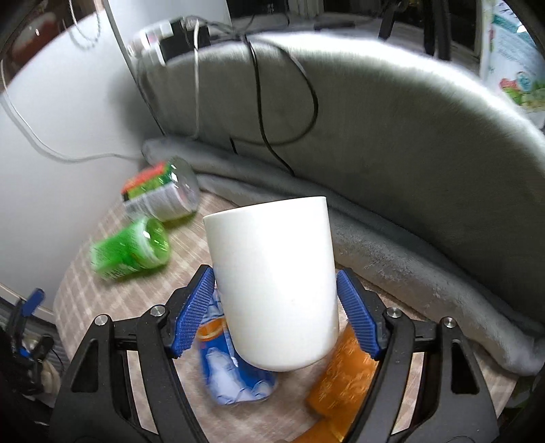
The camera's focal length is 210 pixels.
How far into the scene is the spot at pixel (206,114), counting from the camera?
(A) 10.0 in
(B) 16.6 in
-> A
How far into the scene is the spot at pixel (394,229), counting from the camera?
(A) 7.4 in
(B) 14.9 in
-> A
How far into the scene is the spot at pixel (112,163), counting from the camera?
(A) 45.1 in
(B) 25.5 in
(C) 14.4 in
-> C
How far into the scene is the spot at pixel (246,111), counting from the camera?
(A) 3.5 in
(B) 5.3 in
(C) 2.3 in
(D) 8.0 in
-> D
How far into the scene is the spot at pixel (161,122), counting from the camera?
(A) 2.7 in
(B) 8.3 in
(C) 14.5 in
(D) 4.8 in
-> C
